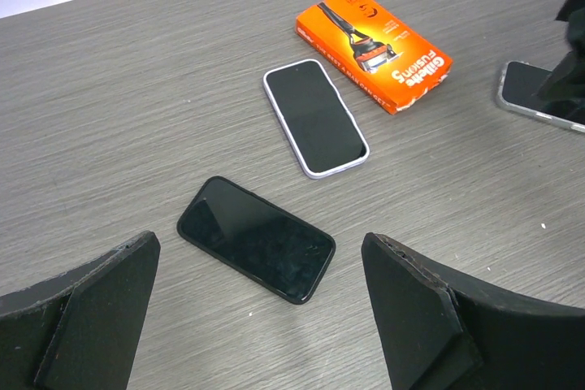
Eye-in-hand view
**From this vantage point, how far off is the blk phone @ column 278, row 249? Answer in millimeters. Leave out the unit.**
344

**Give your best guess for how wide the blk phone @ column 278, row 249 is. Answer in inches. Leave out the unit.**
2.9

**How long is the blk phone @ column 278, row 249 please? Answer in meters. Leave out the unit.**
0.151

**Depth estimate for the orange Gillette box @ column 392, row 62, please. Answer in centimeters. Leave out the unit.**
42.0

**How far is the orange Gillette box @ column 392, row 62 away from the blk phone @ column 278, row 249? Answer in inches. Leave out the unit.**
10.4

